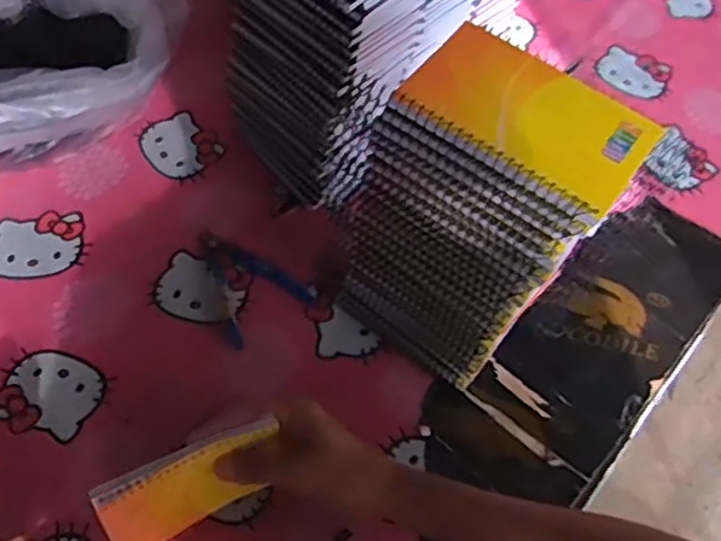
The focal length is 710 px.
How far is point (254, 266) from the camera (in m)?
0.631
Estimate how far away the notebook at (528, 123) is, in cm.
39.9
